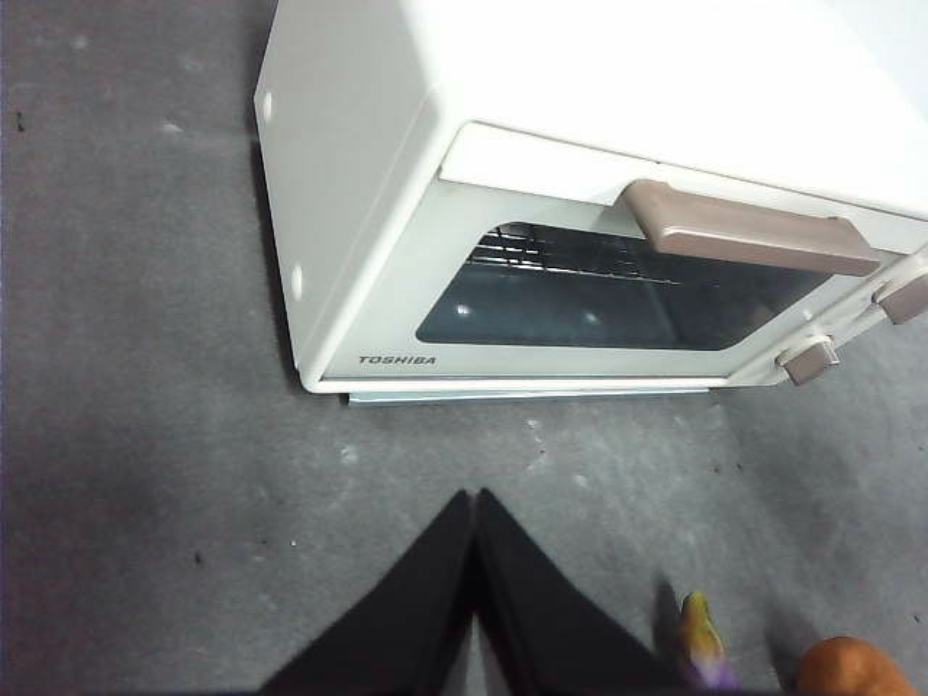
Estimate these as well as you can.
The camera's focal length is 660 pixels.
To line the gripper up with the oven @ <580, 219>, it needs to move 1.6 inches right.
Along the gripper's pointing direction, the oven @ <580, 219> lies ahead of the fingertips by 6.0 inches.
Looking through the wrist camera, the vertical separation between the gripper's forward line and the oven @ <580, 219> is 1.1 inches up.
